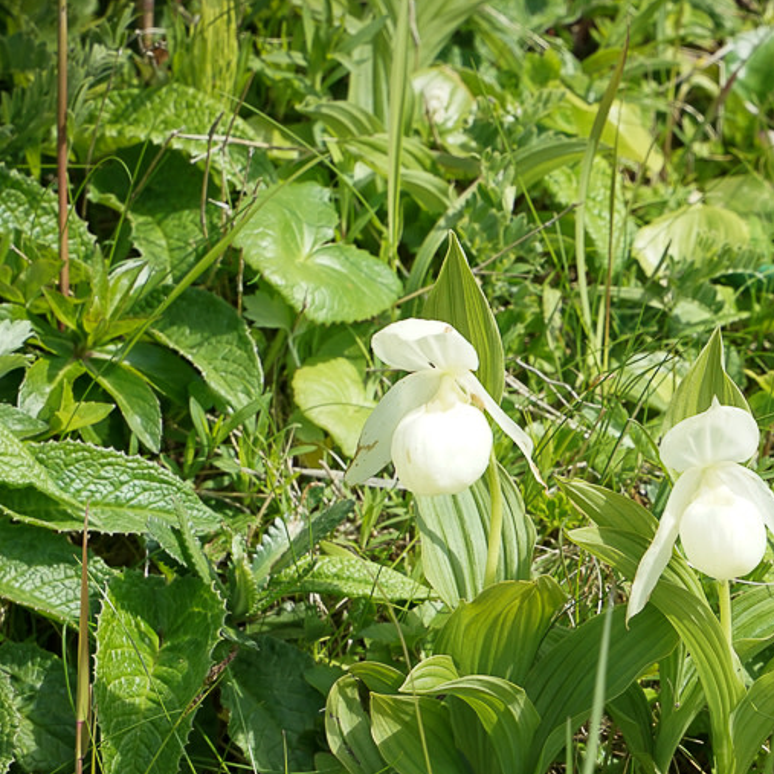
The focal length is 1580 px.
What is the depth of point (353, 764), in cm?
57.1
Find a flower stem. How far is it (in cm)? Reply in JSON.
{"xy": [493, 527], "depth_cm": 56.2}
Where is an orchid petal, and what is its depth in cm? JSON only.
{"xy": [661, 542], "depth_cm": 50.0}
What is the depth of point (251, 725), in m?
0.606
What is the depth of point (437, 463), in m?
0.507
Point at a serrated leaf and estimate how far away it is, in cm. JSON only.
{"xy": [150, 689], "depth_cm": 58.9}
